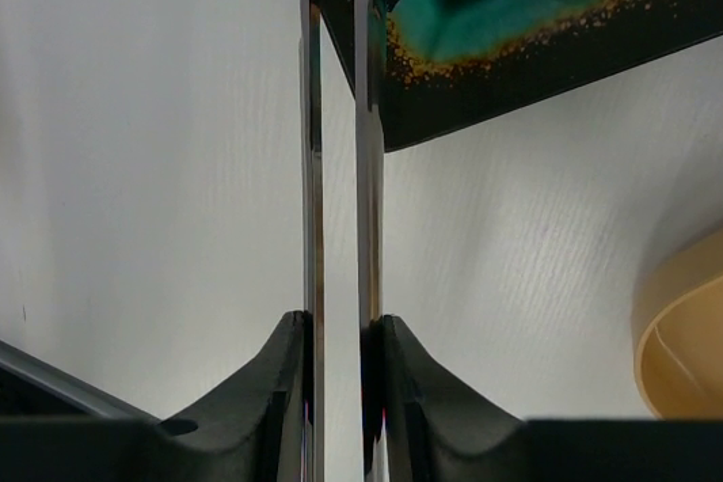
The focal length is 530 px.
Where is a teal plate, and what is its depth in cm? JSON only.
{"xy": [484, 46], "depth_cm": 20.3}
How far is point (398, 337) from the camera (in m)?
0.123
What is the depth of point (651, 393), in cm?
20.8
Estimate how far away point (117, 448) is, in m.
0.036
